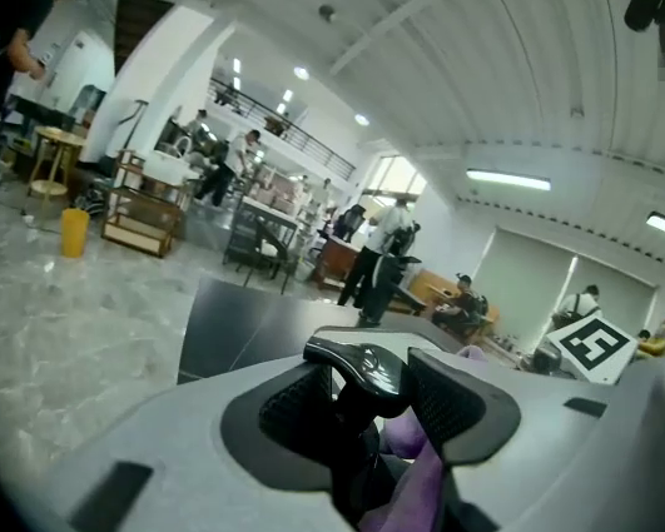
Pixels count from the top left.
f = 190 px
**Please determine how far apart the spot at [532, 262] and the spot at [211, 260] are. [metres]**
5.10

**The spot at [447, 165] and the spot at [433, 182]: distance? [metres]**
0.50

**depth from camera for the spot at [433, 182]
[metres]**
3.30

**camera to the spot at [423, 147] distance pls
[metres]**
2.69

**Checking: how far is the spot at [211, 260] from my camera right now? [metres]**
2.03

**Is the distance from the camera to the spot at [484, 255] smaller than the distance from the camera to the spot at [532, 262]? Reply YES or NO.**
NO

**ok so the spot at [441, 210] and the spot at [447, 165], which one is further away from the camera in this shot**
spot at [441, 210]

